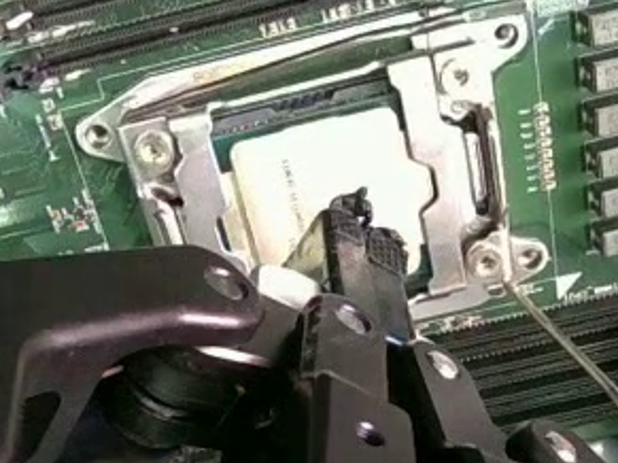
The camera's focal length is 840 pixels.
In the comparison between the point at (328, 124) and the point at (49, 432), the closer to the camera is the point at (49, 432).
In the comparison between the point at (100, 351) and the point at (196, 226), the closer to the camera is the point at (100, 351).
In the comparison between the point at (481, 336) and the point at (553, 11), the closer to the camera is the point at (553, 11).
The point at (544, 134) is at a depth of 20cm.
